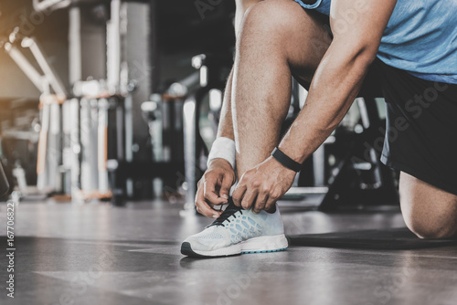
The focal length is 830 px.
Input: camera to the white wristband distance pls
Answer in m. Roughly is fine. Answer in a sentence.
Output: The camera is separated from the white wristband by 2.3 metres.
Input: teleop here, will the white wristband fit between the pads at 0.05 metres open?
Output: No.
Input: I need the actual distance from the white wristband @ (x=223, y=151) to the white sneaker @ (x=238, y=235), not the on-screen one. Answer in m. Roughly is fine. Answer in a sentence.
Output: The Euclidean distance from the white wristband @ (x=223, y=151) to the white sneaker @ (x=238, y=235) measures 0.3 metres.
Input: how long is the shoe sole actually, not in the image
Answer in m. Roughly is fine. Answer in a sentence.
Output: The estimate for the length of the shoe sole is 0.3 metres.
Input: real length of the white sneaker in m? Roughly is fine. Answer in a sentence.
Output: The estimate for the length of the white sneaker is 0.3 metres.
